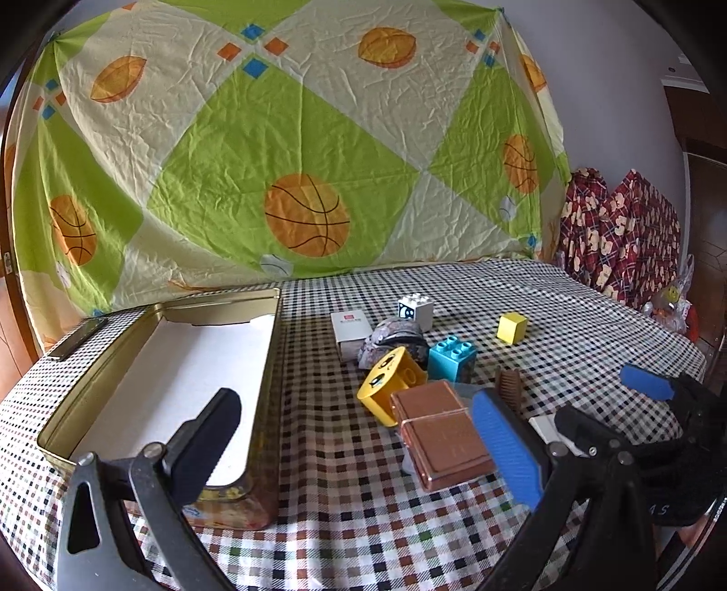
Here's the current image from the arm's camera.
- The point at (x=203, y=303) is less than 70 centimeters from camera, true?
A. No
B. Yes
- B
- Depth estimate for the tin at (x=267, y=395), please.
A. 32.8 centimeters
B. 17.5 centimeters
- B
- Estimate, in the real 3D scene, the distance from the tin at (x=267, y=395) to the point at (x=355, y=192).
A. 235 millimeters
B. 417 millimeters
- B
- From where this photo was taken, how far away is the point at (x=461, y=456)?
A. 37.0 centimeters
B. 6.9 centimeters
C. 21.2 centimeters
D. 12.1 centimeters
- D
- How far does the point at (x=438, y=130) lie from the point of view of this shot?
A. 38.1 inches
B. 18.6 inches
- B
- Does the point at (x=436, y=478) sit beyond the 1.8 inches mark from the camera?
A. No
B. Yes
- B
